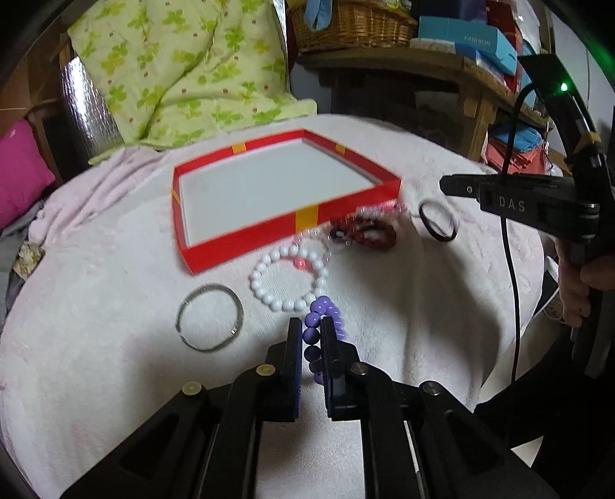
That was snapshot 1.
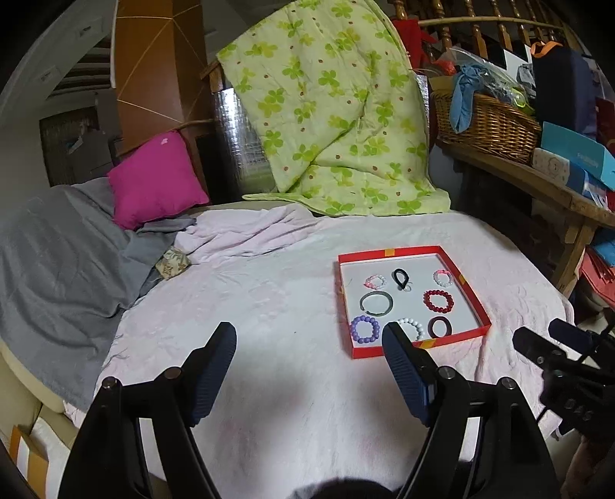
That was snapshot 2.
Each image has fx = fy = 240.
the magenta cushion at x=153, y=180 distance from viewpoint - 70 cm
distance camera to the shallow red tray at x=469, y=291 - 40 cm
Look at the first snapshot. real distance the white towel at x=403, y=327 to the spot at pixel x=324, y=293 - 7 cm
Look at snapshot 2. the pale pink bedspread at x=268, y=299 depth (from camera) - 50 cm
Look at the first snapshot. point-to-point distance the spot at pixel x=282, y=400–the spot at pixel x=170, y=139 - 80 cm
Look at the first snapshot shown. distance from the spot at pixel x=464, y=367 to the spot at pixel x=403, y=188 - 25 cm
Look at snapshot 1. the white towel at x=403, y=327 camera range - 17 cm
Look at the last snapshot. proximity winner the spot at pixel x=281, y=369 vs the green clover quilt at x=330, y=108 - The spot at pixel x=281, y=369
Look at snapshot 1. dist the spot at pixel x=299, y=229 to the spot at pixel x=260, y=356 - 13 cm
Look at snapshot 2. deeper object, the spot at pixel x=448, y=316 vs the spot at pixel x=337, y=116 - The spot at pixel x=337, y=116
